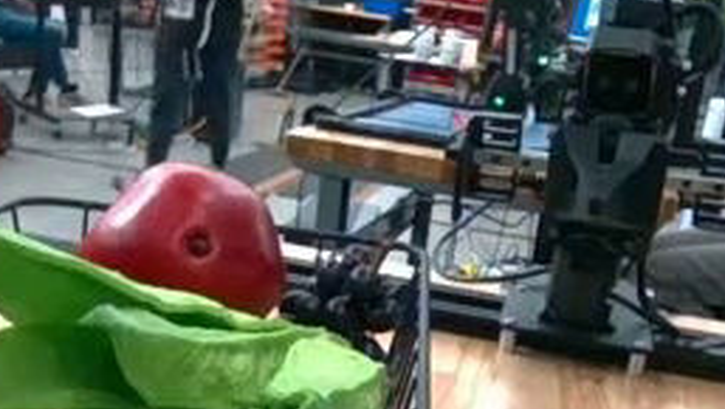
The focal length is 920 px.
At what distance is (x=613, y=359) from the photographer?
0.723 m

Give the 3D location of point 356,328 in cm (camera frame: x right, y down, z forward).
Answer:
(-0.2, 6.2, 45.3)

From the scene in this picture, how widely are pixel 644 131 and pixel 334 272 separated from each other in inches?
10.22

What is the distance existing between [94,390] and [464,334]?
0.591m

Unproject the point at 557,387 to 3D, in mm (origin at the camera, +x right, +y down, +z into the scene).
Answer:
(147, 138, 669)

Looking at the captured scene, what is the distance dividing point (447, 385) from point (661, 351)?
19.9 centimetres

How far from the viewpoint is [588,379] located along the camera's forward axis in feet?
2.279

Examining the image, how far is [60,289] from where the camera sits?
0.659ft

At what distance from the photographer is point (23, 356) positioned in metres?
0.194

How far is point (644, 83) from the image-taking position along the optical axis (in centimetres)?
60.5

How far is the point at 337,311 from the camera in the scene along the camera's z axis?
17.86 inches

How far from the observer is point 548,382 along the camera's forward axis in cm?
67.9

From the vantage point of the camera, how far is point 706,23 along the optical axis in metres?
0.623

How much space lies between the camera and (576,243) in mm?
732

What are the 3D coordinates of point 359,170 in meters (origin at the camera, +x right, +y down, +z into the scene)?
(0.000, -0.061, 1.795)
